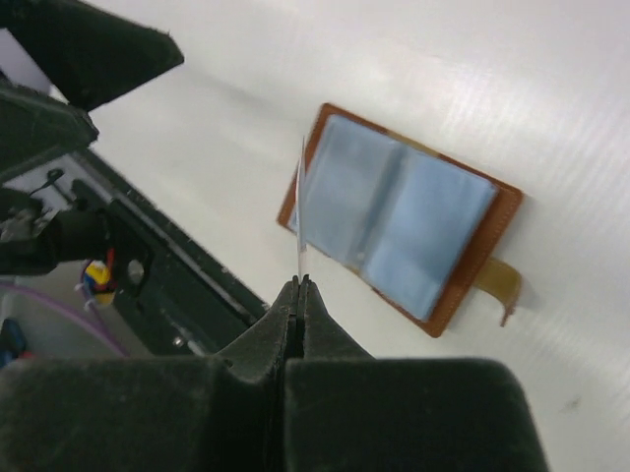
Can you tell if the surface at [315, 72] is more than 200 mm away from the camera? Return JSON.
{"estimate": true}
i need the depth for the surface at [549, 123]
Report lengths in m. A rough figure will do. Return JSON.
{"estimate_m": 0.21}
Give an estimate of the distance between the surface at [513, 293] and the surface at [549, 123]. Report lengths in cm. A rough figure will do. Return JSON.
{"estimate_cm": 10}
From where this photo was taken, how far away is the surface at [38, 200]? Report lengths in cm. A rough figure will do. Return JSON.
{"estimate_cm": 42}
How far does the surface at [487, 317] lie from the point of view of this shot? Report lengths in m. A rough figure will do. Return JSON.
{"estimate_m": 0.24}
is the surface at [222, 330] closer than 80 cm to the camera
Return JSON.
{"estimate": true}
